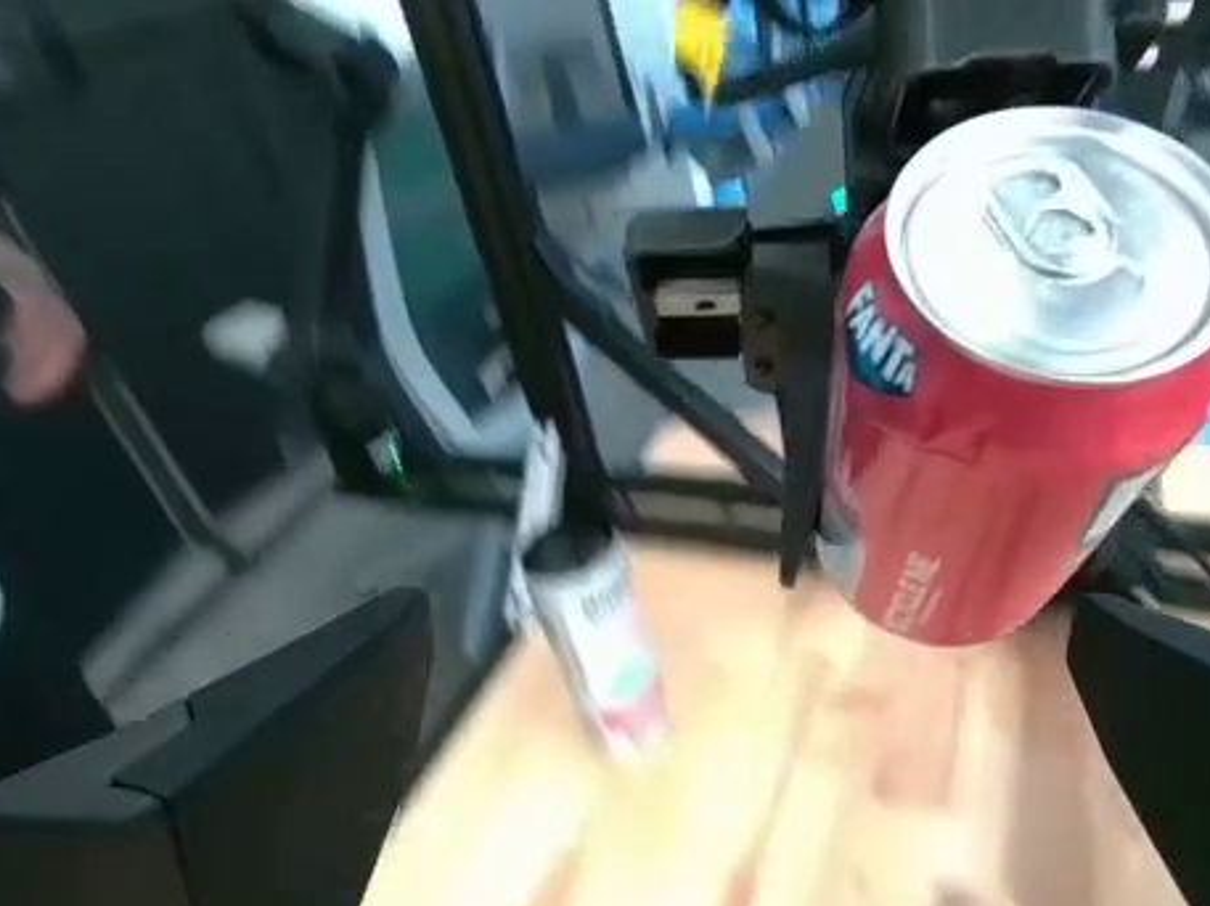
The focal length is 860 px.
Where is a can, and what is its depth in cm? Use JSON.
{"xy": [1049, 274], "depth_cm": 12.9}
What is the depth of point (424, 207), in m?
1.441
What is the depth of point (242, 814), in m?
0.068
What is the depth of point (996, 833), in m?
0.463
